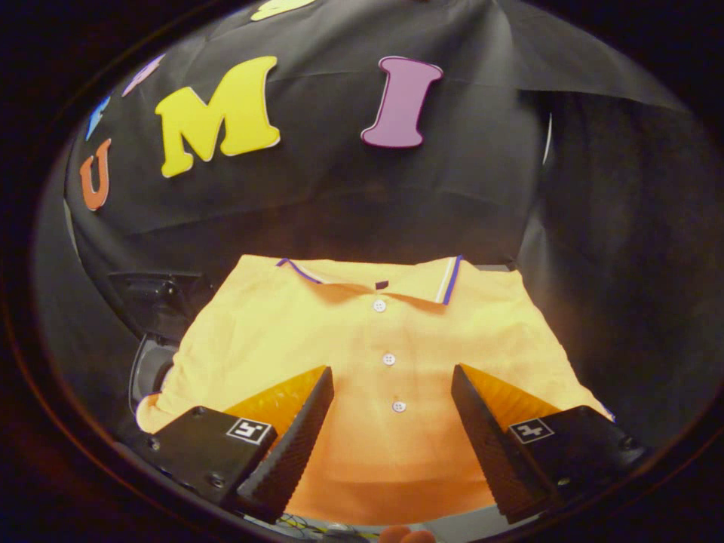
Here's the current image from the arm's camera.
> At what distance from the camera does pixel (500, 423) appear? (in centimetres)
6.7
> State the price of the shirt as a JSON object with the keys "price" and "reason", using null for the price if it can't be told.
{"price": null, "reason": "No price tag or label showing a price is visible, so it can't be told from the photo."}
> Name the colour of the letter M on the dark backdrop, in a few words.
Bright yellow
> Is pixel (349, 162) less than 80cm from the camera?
yes
> Is pixel (588, 353) more in the foreground than the folded polo shirt @ (382, 354)?
no
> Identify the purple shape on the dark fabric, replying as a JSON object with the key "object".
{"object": "letter I"}
